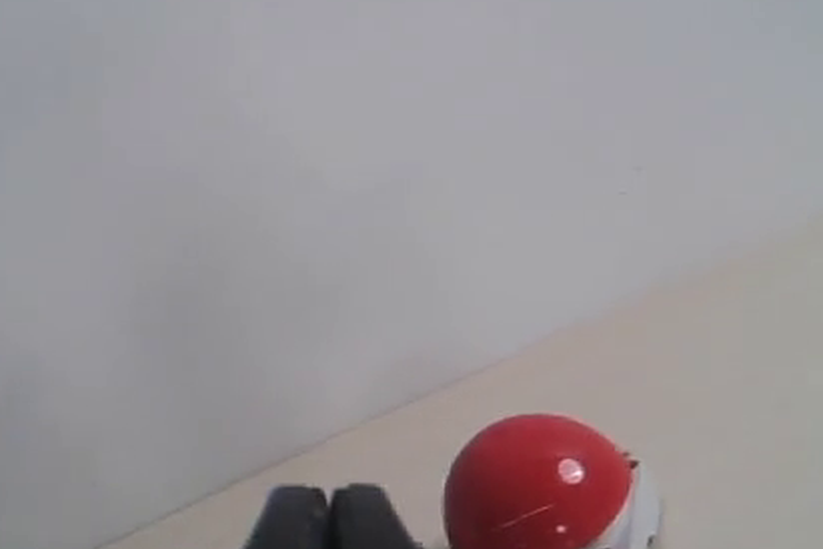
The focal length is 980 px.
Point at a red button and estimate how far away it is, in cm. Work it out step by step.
Pixel: (537, 483)
Opposite edges: (445, 493), (627, 493)
Apparent size = 627 - 445 = 182 px
Actual size ~ 8.3 cm
Distance from the camera = focal length * actual size / apparent size = 980 * 8.3 / 182 = 44.7 cm
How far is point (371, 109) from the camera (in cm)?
65.8
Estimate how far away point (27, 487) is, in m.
0.800
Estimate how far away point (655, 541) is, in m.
0.468
